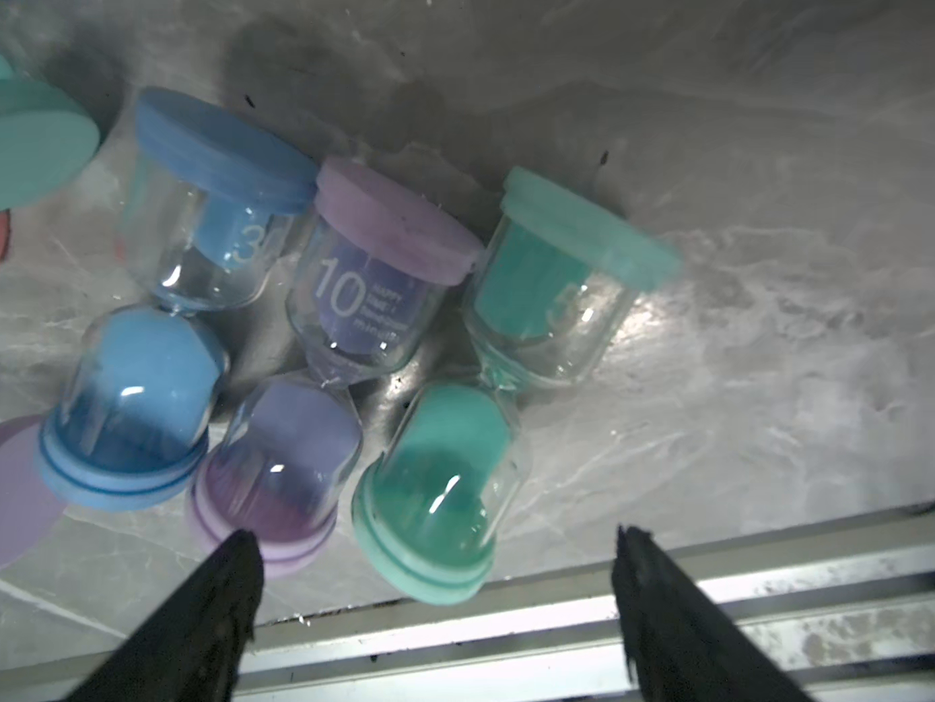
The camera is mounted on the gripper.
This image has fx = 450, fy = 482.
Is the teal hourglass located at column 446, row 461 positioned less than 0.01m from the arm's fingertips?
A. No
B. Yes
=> A
